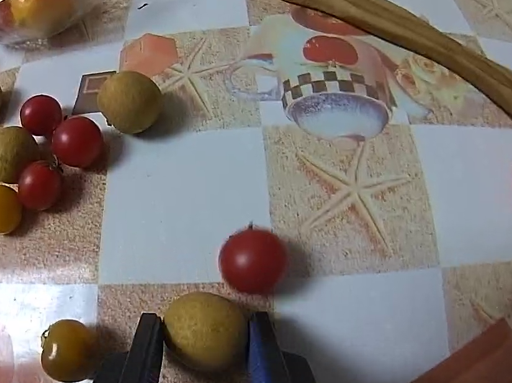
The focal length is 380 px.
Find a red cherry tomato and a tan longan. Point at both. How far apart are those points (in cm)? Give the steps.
Red cherry tomato: pixel (252, 259), depth ~ 11.7 cm
Tan longan: pixel (206, 331), depth ~ 11.2 cm
Gap in the image plane ~ 2.6 cm
Depth gap = 11.7 - 11.2 = 0.5 cm
Total distance = sqrt(gap in the image plane**2 + depth gap**2) = sqrt(2.6**2 + 0.5**2) = 2.6 cm
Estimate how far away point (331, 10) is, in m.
0.162
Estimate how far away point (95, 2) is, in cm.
18.0
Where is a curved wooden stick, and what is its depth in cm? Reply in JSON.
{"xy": [398, 18], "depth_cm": 15.2}
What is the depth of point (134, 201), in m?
0.151
